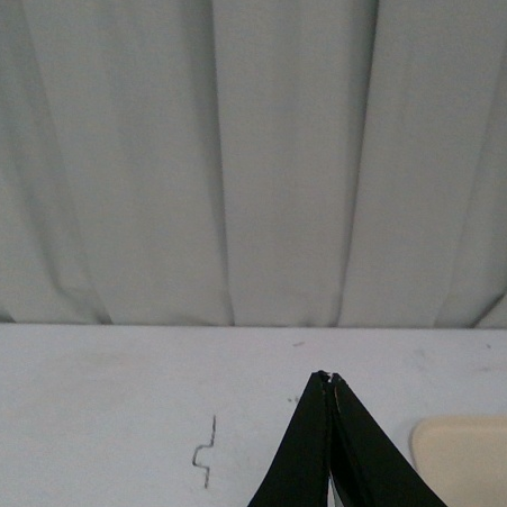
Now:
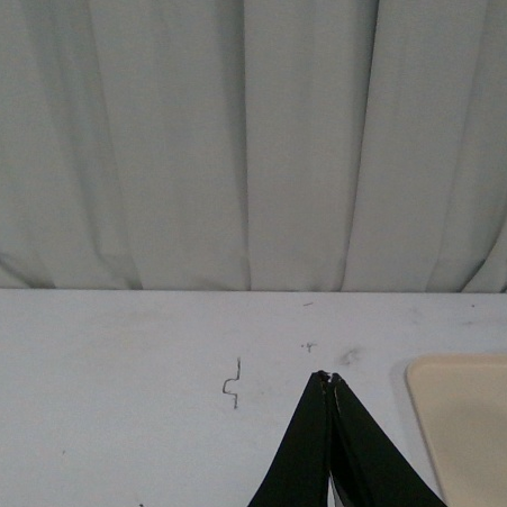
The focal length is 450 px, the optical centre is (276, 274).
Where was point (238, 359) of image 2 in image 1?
[214, 417]
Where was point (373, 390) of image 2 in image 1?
hidden
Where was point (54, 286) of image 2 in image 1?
[12, 319]
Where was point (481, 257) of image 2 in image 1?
[499, 291]
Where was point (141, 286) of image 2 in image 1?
[109, 320]
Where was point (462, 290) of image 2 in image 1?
[476, 326]
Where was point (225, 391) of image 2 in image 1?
[195, 463]
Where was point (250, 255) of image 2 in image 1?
[230, 290]
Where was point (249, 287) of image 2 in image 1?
[232, 322]
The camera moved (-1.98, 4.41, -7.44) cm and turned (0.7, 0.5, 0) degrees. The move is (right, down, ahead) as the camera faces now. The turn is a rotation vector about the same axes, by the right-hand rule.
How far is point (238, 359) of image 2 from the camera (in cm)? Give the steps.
Match in image 1: (214, 417)
Lens distortion: small
Without the rotation = (214, 417) rotated by (-0.7, -0.5, 0) degrees = (210, 423)
Parallax in y = 423 - 359 = 64 px
Pixels from centre = 423 - 274 = 149 px
Depth = (focal length * move down - pixels from centre * move ahead) / parallax = (450 * 4.41 - 149 * (-7.44)) / 64 = (1984.5 - (-1108.56)) / 64 = 3093.06 / 64 = 48.3 cm
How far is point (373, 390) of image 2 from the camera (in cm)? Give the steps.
Match in image 1: hidden, so can't triangulate
Depth ≈ 44.1 cm
